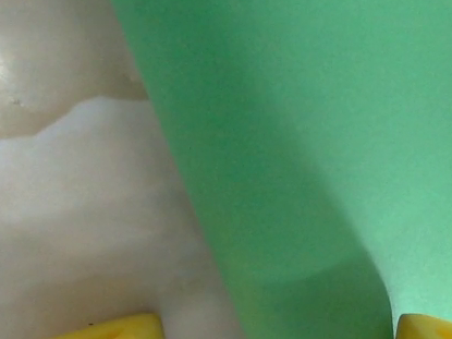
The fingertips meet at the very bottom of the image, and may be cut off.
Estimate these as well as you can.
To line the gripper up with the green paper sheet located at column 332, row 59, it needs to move 1.0 cm right.
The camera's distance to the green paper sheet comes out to 8.5 cm.
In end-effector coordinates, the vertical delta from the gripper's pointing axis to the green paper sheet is 5.5 cm up.
